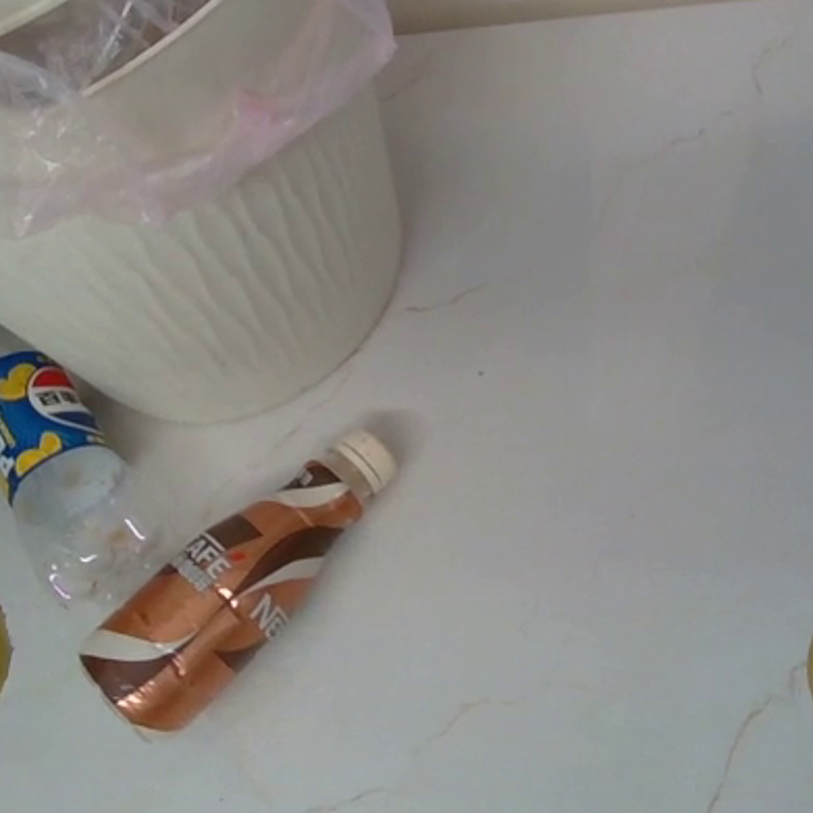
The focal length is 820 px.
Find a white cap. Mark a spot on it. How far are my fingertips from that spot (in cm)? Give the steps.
Where the fingertips would meet: pixel (406, 627), depth ≈ 9.4 cm
White cap: pixel (364, 450), depth ≈ 39.9 cm
Forward = object depth - fingertip depth = 39.9 - 9.4 = 30.5 cm
Right of the fingertips ≈ -1.6 cm
Down from the fingertips ≈ 2.3 cm
Distance = √(forward² + right² + down²) = √(30.5² + (-1.6)² + 2.3²) = 30.6 cm
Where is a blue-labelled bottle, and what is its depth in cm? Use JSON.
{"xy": [88, 541], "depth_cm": 39.2}
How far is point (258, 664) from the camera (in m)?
0.387
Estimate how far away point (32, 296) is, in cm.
32.1
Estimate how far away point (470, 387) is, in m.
0.437
